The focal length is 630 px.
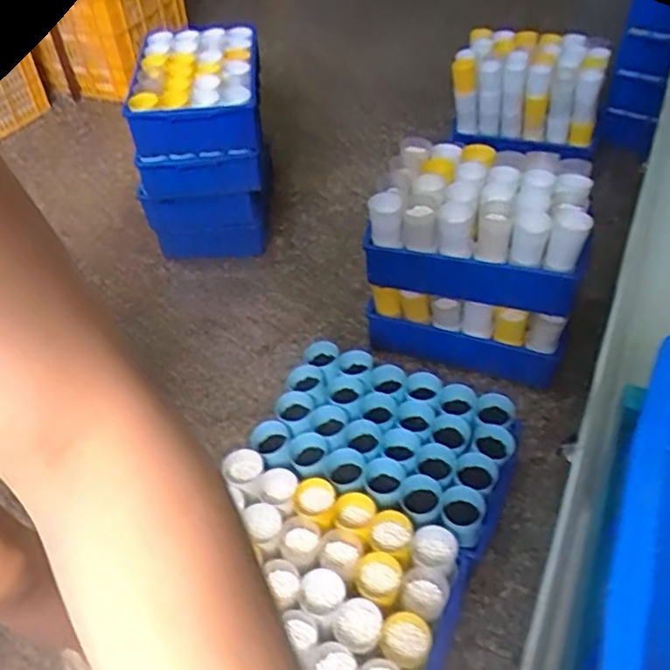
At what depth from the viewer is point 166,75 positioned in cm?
128.7

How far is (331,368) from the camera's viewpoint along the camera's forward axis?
1.103 metres

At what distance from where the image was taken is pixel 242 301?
1.433 m

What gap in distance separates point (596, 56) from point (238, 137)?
864 mm

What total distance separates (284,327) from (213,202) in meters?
0.308

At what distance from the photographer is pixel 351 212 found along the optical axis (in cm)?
160.9

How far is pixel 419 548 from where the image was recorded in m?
0.889

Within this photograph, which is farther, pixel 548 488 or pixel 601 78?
pixel 601 78

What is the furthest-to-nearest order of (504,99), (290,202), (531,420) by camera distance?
1. (290,202)
2. (504,99)
3. (531,420)

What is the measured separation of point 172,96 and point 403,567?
3.181 ft

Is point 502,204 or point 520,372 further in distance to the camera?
point 520,372

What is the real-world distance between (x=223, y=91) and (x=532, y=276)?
2.335 ft

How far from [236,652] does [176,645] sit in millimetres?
20

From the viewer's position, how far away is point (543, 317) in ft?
3.701

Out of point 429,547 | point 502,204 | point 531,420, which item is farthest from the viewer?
point 531,420

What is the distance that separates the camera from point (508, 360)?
47.68 inches

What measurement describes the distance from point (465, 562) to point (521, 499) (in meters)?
0.210

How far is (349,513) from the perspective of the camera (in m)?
0.912

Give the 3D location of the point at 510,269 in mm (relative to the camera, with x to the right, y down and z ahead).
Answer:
(303, -113, 1088)

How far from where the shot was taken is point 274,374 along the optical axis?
4.146ft

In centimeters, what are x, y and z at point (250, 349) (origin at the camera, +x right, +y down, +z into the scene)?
(-17.8, 3.0, 132.9)

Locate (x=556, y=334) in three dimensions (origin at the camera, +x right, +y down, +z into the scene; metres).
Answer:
(0.403, -0.001, 1.144)
